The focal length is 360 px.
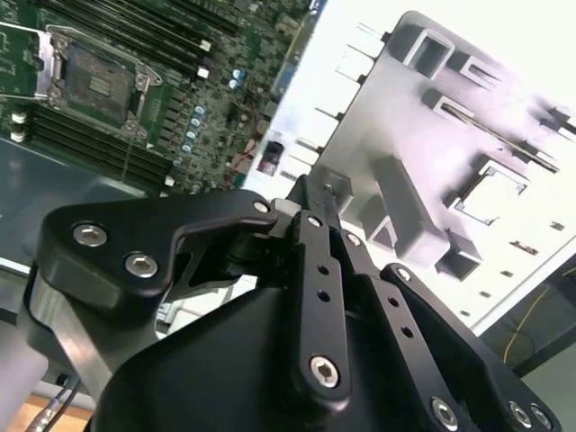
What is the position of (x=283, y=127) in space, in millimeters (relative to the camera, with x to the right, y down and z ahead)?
(-1, -44, 185)

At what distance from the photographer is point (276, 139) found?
0.188 m

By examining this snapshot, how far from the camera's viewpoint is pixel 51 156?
1.193ft

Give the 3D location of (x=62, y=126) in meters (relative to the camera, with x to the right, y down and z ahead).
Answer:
(-0.220, -0.085, 0.346)

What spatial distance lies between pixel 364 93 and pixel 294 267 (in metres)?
0.275

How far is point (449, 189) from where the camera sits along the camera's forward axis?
37.8 cm

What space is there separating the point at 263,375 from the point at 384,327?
0.033m

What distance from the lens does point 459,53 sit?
0.301 meters

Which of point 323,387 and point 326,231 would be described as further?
point 326,231

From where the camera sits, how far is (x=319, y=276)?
0.301ft

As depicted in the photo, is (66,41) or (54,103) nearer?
(66,41)

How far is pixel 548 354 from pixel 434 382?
7.025ft

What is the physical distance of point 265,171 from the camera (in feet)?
0.653

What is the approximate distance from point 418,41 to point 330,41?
14.8 cm

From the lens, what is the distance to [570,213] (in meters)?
0.393

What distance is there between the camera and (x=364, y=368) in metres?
0.078

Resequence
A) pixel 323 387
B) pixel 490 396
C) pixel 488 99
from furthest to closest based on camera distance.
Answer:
pixel 488 99, pixel 490 396, pixel 323 387

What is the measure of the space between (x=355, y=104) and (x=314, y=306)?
291mm

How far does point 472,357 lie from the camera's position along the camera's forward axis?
92mm

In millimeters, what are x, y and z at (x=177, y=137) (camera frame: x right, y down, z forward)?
(-107, -75, 350)

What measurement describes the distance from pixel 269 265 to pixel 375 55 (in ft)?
0.887

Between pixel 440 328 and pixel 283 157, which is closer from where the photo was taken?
pixel 440 328

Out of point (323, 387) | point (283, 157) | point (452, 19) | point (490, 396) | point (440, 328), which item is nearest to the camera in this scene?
point (323, 387)
